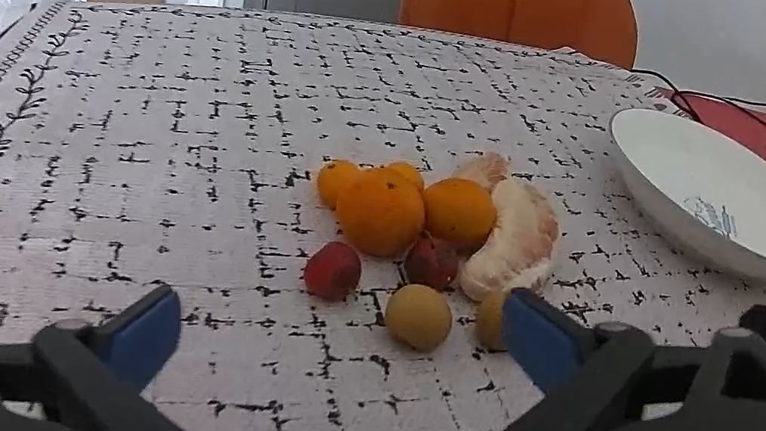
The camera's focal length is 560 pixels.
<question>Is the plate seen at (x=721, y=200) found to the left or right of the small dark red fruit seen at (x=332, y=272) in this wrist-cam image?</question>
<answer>Right</answer>
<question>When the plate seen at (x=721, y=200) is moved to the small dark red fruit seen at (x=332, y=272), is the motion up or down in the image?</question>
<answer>Down</answer>
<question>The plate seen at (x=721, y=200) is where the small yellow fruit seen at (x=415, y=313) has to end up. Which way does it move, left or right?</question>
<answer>Right</answer>
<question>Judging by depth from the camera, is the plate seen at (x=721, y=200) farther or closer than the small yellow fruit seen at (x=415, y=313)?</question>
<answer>Farther</answer>
